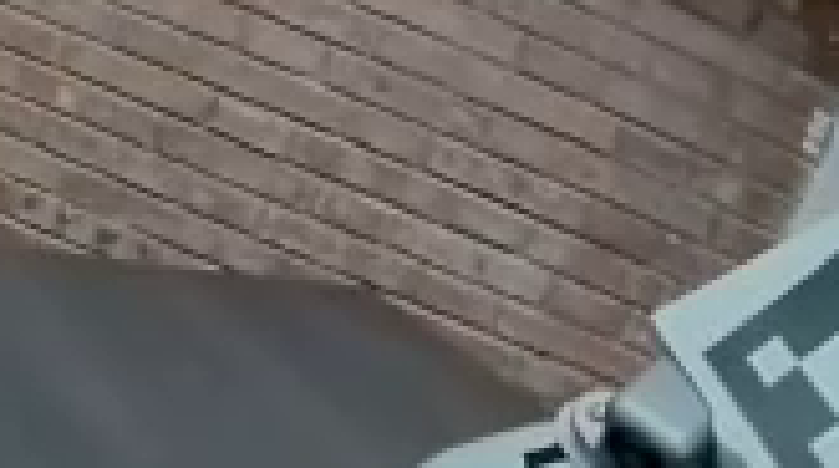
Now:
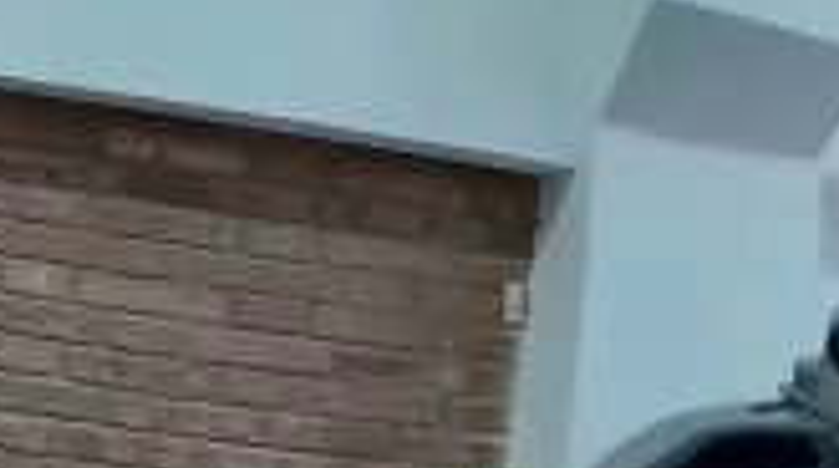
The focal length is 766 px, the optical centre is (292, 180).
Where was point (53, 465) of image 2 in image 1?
[285, 172]
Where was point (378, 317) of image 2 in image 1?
[674, 105]
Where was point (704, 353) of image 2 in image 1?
out of view
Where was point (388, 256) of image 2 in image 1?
[701, 42]
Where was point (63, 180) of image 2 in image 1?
out of view
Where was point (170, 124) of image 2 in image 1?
out of view
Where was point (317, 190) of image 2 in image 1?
out of view
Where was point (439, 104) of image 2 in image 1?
out of view
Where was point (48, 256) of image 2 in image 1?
out of view
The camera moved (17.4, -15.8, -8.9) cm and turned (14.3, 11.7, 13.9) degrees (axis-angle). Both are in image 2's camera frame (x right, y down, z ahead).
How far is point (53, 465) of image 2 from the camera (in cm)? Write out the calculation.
Match in image 1: (285, 172)
Lens distortion: too large to triangulate
Depth by eye ≈ 111.1 cm
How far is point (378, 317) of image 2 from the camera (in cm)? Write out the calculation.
Match in image 1: (674, 105)
Lens distortion: too large to triangulate
Depth by eye ≈ 119.1 cm
